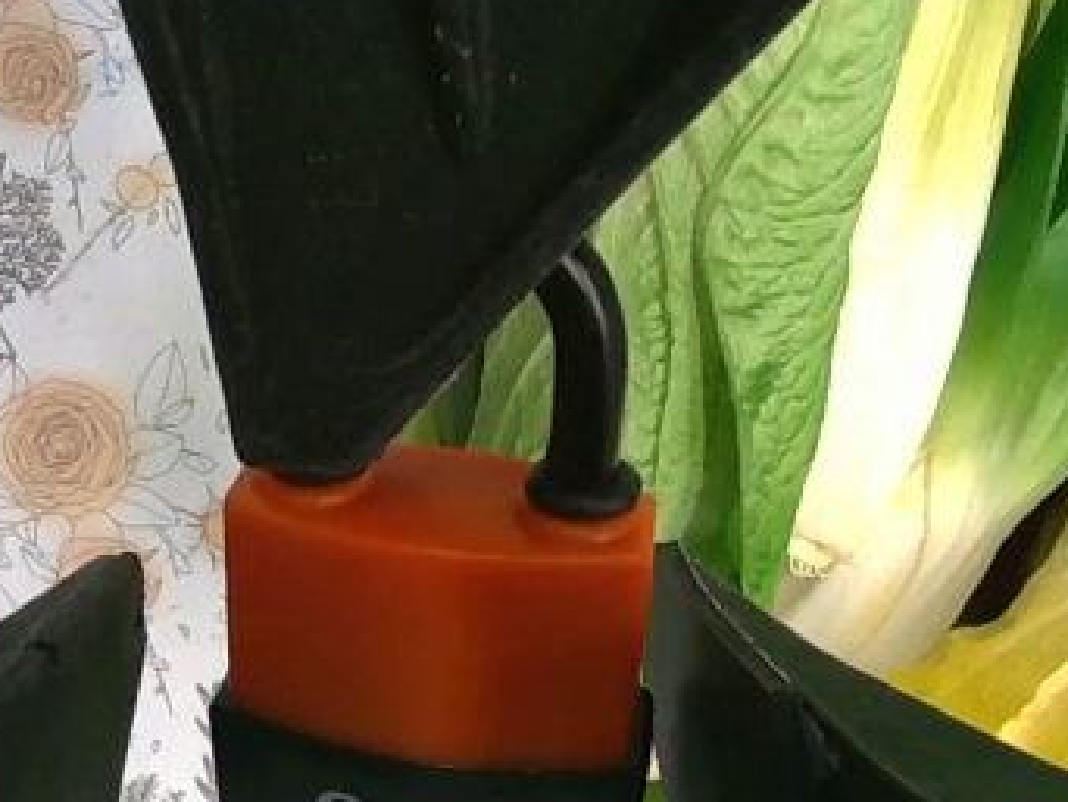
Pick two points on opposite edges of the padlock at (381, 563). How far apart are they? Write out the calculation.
True size ≈ 4.0 cm
Edges: (230, 559), (651, 571)
Apparent size = sqrt((651 - 230)^2 + (571 - 559)^2) = 421 px
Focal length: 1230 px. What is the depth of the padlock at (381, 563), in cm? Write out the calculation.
Distance = focal length * true size / apparent size = 1230 * 4.0 / 421 = 11.7 cm
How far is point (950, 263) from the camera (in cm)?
29.6
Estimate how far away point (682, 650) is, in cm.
12.8
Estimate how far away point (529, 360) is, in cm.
24.8
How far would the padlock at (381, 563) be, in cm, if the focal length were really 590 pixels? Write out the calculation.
Distance = focal length * true size / apparent size = 590 * 4.0 / 421 = 5.6 cm
